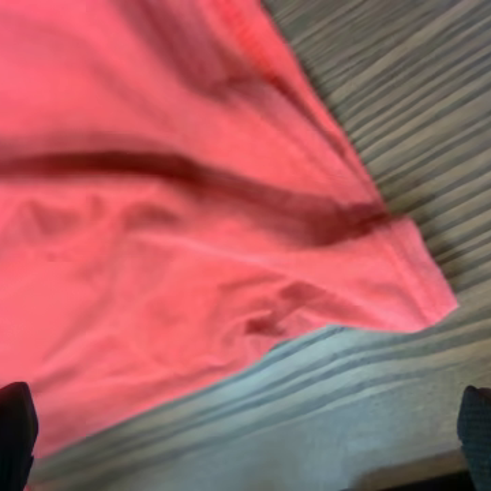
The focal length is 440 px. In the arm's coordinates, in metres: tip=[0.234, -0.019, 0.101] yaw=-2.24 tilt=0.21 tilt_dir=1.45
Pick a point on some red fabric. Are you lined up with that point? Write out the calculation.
Red fabric: pixel (107, 217)
Going straight down, the gripper lands at: (305, 194)
Offset right in the picture ≈ -0.098 m
Offset up in the picture ≈ -0.023 m
Picture right, in the arm's axes = (cos(yaw), sin(yaw)) = (cos(-2.24), sin(-2.24)) = (-0.620, -0.784)
Picture up, in the arm's axes = (-sin(yaw), cos(yaw)) = (0.784, -0.620)
Move = offset right · picture right + offset up · picture up = -0.098 · (-0.620, -0.784) + (-0.023) · (0.784, -0.620) = (0.043, 0.091) m
Target = tip + move = (0.234, -0.019) + (0.043, 0.091) = (0.277, 0.072) m
Distance to move = √(0.043² + 0.091²) = 0.101 m
Lined up (within 0.02 m)? 0.101 ≥ 0.02, so no
